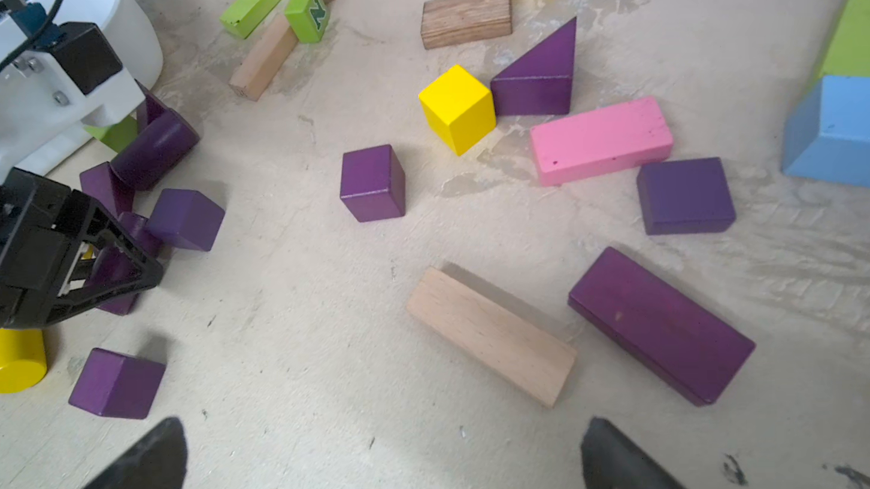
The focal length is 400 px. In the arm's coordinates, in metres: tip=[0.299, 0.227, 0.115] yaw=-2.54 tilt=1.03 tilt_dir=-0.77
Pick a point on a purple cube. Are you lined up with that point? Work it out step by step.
Purple cube: at (372, 184)
Going straight down, the gripper lands at: (460, 461)
Gap right in the image ≈ -0.031 m
Gap up in the image ≈ 0.122 m
Image right, in the arm's axes = (cos(yaw), sin(yaw)) = (cos(-2.54), sin(-2.54)) = (-0.824, -0.566)
Image up, in the arm's axes = (-sin(yaw), cos(yaw)) = (0.566, -0.824)
Move = gap right · image right + gap up · image up = -0.031 · (-0.824, -0.566) + 0.122 · (0.566, -0.824) = (0.095, -0.083) m
Goal = tip + move = (0.299, 0.227) + (0.095, -0.083) = (0.394, 0.144) m
Distance to move = √(0.095² + (-0.083)²) = 0.126 m
Lined up (within 0.02 m)? 0.126 ≥ 0.02, so no
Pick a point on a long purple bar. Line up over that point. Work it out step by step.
Long purple bar: at (658, 327)
Going straight down, the gripper lands at: (460, 461)
Gap right in the image ≈ 0.087 m
Gap up in the image ≈ 0.043 m
Image right, in the arm's axes = (cos(yaw), sin(yaw)) = (cos(-2.54), sin(-2.54)) = (-0.824, -0.566)
Image up, in the arm's axes = (-sin(yaw), cos(yaw)) = (0.566, -0.824)
Move = gap right · image right + gap up · image up = 0.087 · (-0.824, -0.566) + 0.043 · (0.566, -0.824) = (-0.047, -0.085) m
Goal = tip + move = (0.299, 0.227) + (-0.047, -0.085) = (0.252, 0.142) m
Distance to move = √((-0.047)² + (-0.085)²) = 0.097 m
Already lined up (within 0.02 m)? 0.097 ≥ 0.02, so no
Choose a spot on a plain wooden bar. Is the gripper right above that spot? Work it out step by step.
Plain wooden bar: at (491, 336)
Going straight down, the gripper lands at: (460, 461)
Gap right in the image ≈ 0.021 m
Gap up in the image ≈ 0.045 m
Image right, in the arm's axes = (cos(yaw), sin(yaw)) = (cos(-2.54), sin(-2.54)) = (-0.824, -0.566)
Image up, in the arm's axes = (-sin(yaw), cos(yaw)) = (0.566, -0.824)
Move = gap right · image right + gap up · image up = 0.021 · (-0.824, -0.566) + 0.045 · (0.566, -0.824) = (0.008, -0.049) m
Goal = tip + move = (0.299, 0.227) + (0.008, -0.049) = (0.307, 0.178) m
Distance to move = √(0.008² + (-0.049)²) = 0.050 m
Lined up (within 0.02 m)? 0.050 ≥ 0.02, so no
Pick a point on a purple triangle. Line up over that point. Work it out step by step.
Purple triangle: at (539, 72)
Going straight down, the gripper lands at: (460, 461)
Gap right in the image ≈ 0.064 m
Gap up in the image ≈ 0.167 m
Image right, in the arm's axes = (cos(yaw), sin(yaw)) = (cos(-2.54), sin(-2.54)) = (-0.824, -0.566)
Image up, in the arm's axes = (-sin(yaw), cos(yaw)) = (0.566, -0.824)
Move = gap right · image right + gap up · image up = 0.064 · (-0.824, -0.566) + 0.167 · (0.566, -0.824) = (0.042, -0.174) m
Goal = tip + move = (0.299, 0.227) + (0.042, -0.174) = (0.341, 0.053) m
Distance to move = √(0.042² + (-0.174)²) = 0.179 m
Already lined up (within 0.02 m)? 0.179 ≥ 0.02, so no
